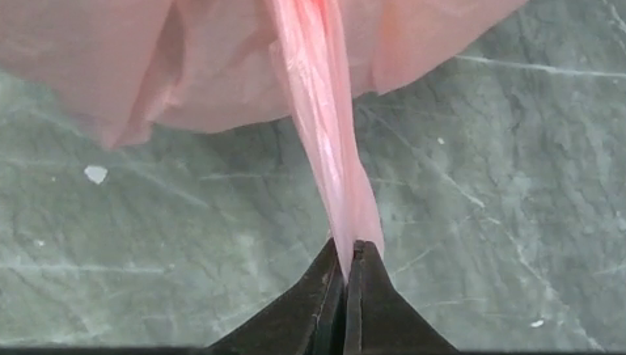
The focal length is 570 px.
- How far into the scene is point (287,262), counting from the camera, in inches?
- 12.2 inches
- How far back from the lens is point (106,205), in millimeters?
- 294 millimeters
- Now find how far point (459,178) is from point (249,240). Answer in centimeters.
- 12.3 centimeters
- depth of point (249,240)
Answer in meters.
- 0.306 meters
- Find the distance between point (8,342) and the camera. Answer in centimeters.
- 29.1 centimeters
